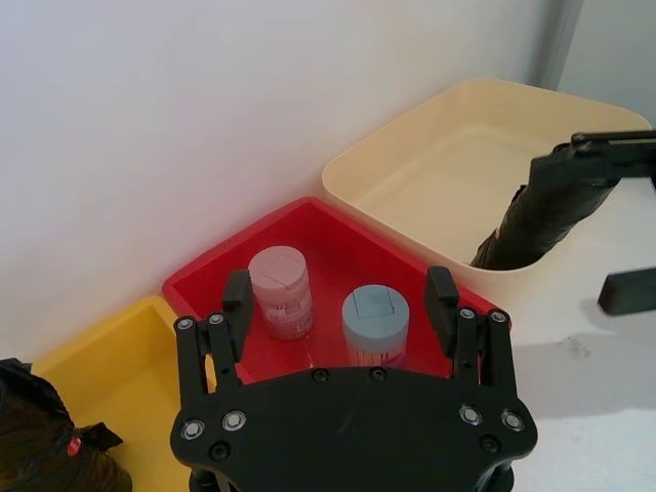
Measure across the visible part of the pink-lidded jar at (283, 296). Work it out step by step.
Real size ≈ 8.7 cm
Edges: (273, 247), (293, 338)
Apparent size = √((293 − 273)² + (338 − 247)²) = 93 px
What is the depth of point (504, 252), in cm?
34.2
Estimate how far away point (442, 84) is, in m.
0.587
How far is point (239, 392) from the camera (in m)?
0.115
